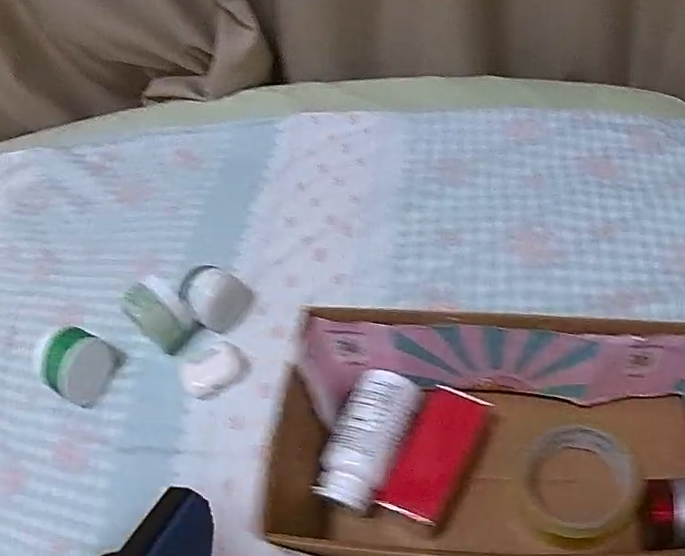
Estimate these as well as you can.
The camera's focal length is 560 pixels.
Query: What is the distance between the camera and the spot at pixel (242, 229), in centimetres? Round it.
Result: Roughly 61 centimetres from the viewpoint.
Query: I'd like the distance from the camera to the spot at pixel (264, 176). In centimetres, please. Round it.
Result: It's 66 centimetres away.
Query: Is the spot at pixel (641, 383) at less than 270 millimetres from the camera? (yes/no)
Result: no
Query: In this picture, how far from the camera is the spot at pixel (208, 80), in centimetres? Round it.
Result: Looks like 81 centimetres.
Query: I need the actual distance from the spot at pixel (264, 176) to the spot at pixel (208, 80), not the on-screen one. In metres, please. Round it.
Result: Close to 0.26 metres.
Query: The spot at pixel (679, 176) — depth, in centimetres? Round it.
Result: Maybe 54 centimetres.
